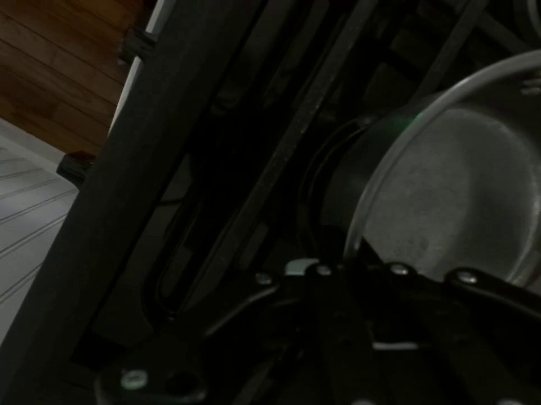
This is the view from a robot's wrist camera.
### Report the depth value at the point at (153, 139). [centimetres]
20.0

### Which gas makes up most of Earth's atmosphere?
Nitrogen

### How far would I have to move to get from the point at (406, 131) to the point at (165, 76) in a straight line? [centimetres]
11.6

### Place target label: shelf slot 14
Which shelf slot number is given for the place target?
Slot 14

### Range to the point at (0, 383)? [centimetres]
21.5

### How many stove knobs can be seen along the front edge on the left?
Two stove knobs can be seen there.

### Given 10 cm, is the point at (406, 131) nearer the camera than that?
no

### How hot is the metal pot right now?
I can't tell the pot's temperature from a photo.

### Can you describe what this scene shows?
A shiny metal pot sits on the dark grates of a stovetop, with a black gripper reaching in from the bottom of the view. To the left, past the front edge of the stove, there are a wooden floor and some white panelling. The lighting is quite dim.

